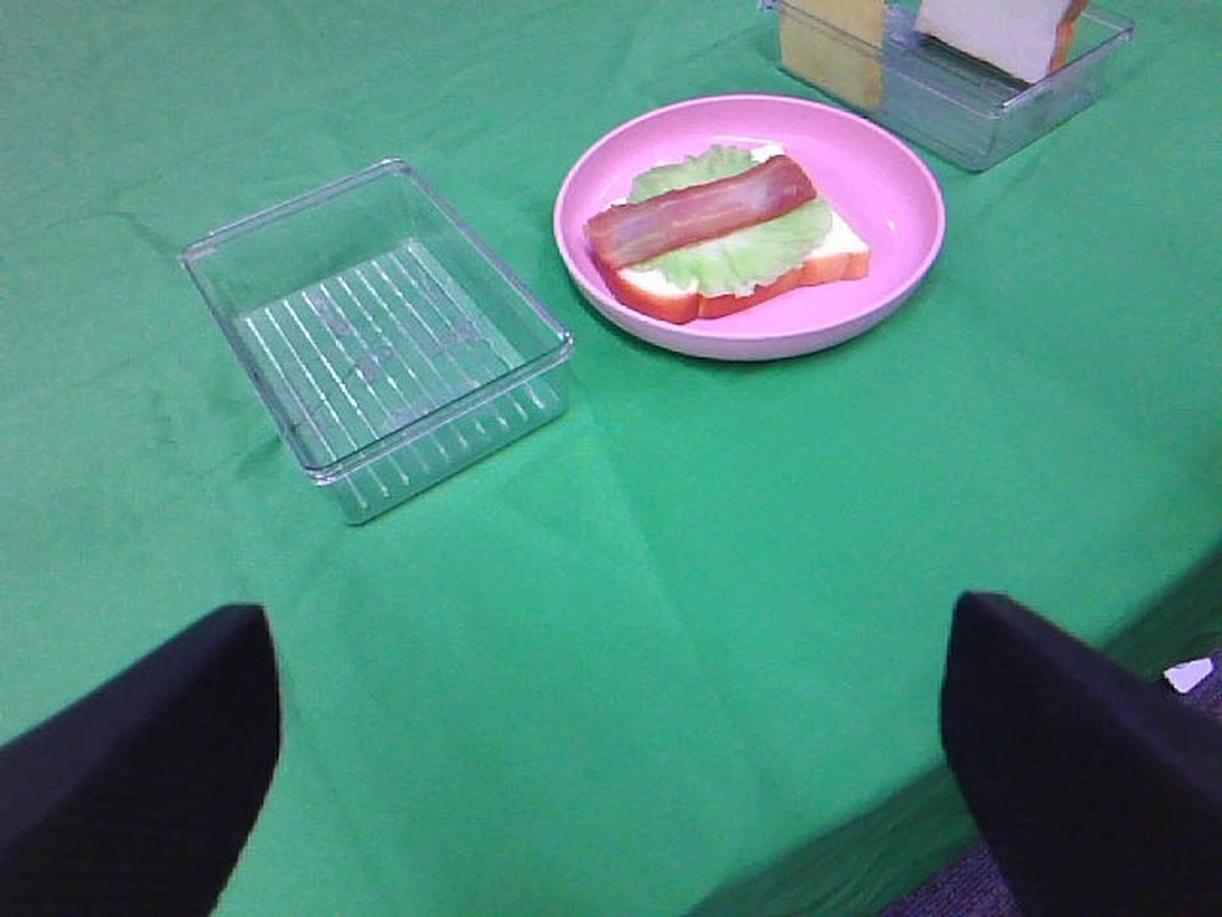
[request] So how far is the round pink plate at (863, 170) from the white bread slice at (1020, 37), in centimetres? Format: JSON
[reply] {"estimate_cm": 16.0}
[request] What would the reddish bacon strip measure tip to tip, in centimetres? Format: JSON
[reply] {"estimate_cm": 12.5}
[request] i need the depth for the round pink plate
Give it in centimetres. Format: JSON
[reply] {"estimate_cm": 55.7}
